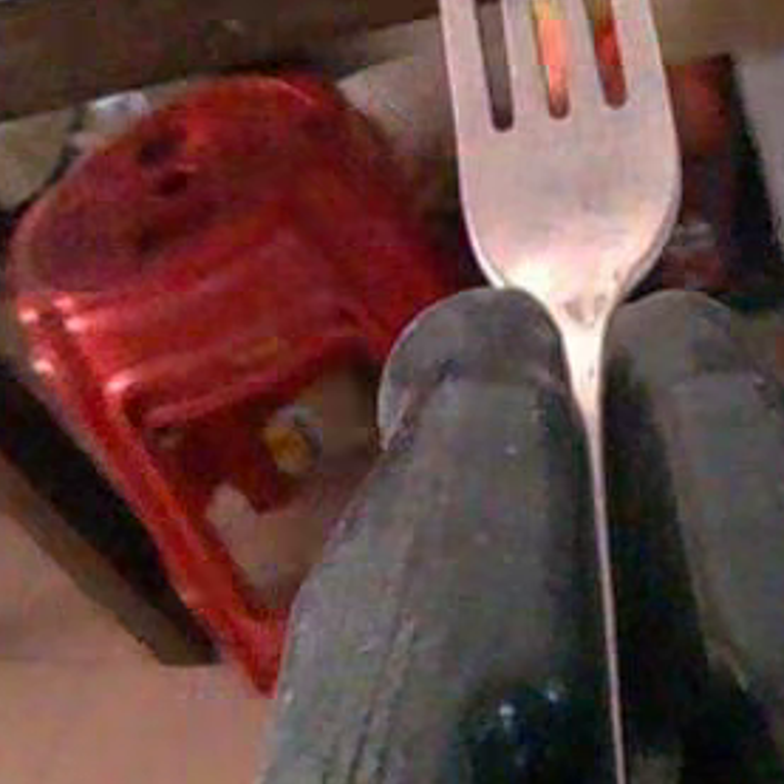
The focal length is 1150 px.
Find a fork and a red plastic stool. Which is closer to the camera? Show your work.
Fork: at (567, 185), depth: about 11.4 cm
Red plastic stool: at (261, 185), depth: about 82.0 cm
Compare the depths: 11.4 < 82.0
Answer: fork
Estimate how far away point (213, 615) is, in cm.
91.4
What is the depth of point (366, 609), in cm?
6.1
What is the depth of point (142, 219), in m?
0.846
